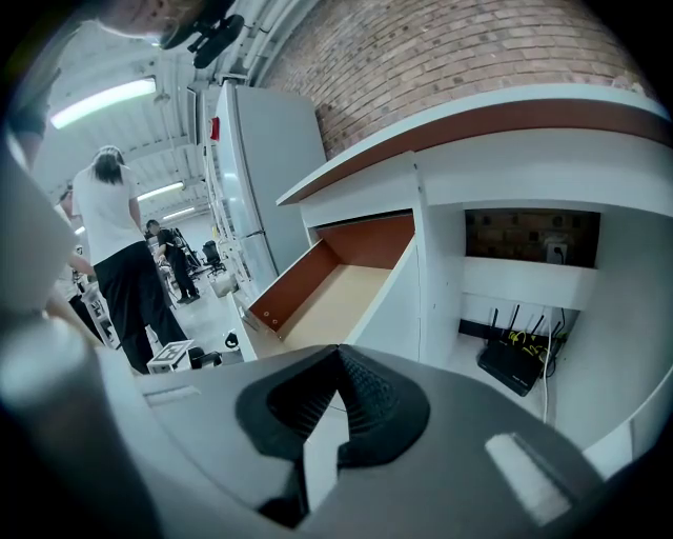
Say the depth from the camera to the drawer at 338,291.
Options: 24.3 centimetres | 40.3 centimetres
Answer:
40.3 centimetres
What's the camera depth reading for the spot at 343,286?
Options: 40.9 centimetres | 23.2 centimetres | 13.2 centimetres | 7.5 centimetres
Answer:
40.9 centimetres
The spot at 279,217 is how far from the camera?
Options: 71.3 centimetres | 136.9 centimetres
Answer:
71.3 centimetres
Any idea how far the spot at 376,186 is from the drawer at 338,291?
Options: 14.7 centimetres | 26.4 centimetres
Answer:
26.4 centimetres
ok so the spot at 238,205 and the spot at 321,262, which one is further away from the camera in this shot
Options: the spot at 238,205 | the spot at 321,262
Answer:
the spot at 238,205
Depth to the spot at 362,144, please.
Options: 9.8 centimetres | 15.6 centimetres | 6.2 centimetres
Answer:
15.6 centimetres
